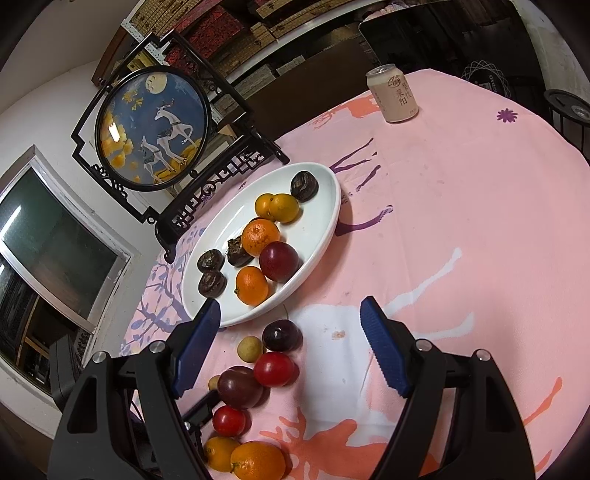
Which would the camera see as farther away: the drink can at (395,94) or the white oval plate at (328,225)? the drink can
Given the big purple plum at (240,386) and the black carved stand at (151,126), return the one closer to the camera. the big purple plum
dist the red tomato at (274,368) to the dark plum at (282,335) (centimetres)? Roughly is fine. 3 centimetres
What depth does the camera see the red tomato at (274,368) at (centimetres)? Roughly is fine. 15 centimetres
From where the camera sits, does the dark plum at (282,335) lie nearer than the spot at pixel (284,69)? yep
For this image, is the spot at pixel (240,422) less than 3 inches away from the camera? nope
